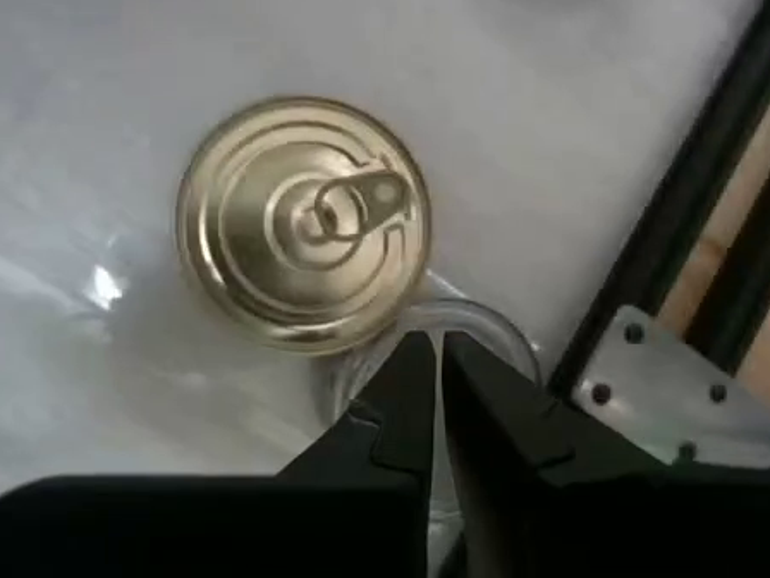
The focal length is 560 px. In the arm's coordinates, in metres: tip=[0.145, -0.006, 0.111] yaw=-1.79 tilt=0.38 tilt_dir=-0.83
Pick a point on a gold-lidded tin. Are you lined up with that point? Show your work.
Gold-lidded tin: pixel (303, 210)
Going straight down, the gripper lands at: (354, 296)
Error right in the picture ≈ -0.021 m
Error up in the picture ≈ 0.036 m
Picture right, in the arm's axes = (cos(yaw), sin(yaw)) = (cos(-1.79), sin(-1.79)) = (-0.217, -0.976)
Picture up, in the arm's axes = (-sin(yaw), cos(yaw)) = (0.976, -0.217)
Move = error right * picture right + error up * picture up = -0.021 * (-0.217, -0.976) + 0.036 * (0.976, -0.217) = (0.040, 0.013) m
Goal = tip + move = (0.145, -0.006) + (0.040, 0.013) = (0.185, 0.007) m
Distance to move = sqrt(0.040^2 + 0.013^2) = 0.042 m
Lined up (within 0.02 m)? 0.042 >= 0.02, so no
